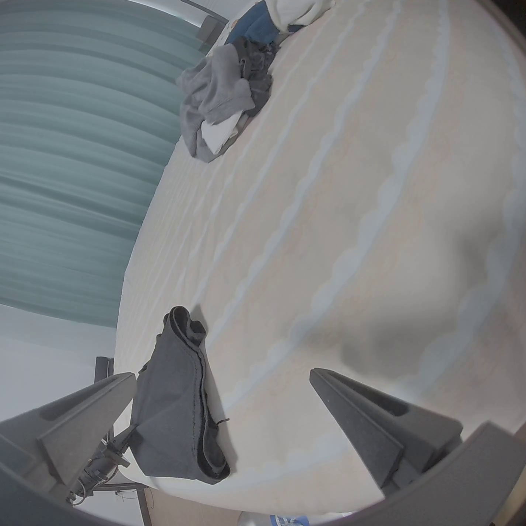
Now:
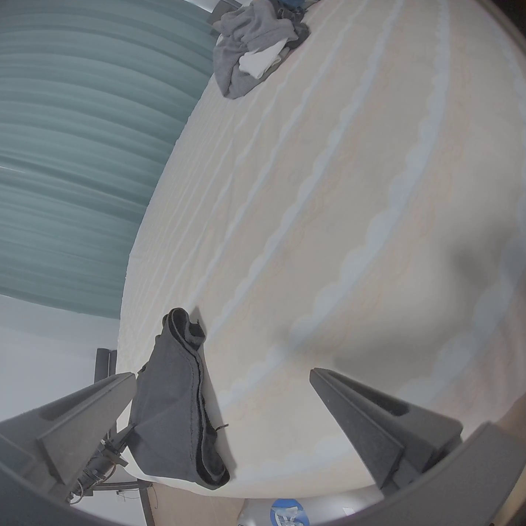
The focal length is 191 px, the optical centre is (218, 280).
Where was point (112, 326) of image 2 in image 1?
[109, 335]
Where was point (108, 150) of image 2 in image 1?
[101, 171]
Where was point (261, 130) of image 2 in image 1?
[207, 230]
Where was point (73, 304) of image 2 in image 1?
[72, 314]
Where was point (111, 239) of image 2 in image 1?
[107, 255]
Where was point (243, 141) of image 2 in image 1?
[197, 231]
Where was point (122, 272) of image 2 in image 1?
[118, 285]
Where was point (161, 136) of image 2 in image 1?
[152, 157]
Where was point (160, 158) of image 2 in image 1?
[152, 180]
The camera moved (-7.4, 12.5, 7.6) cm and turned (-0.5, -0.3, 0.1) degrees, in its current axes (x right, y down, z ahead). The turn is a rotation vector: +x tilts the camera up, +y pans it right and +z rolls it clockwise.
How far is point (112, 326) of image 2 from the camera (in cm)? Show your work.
In image 1: (109, 335)
Lens distortion: too large to triangulate
Depth by eye: about 228.1 cm
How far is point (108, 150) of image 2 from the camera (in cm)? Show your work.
In image 1: (101, 171)
Lens distortion: too large to triangulate
Depth by eye: about 113.8 cm
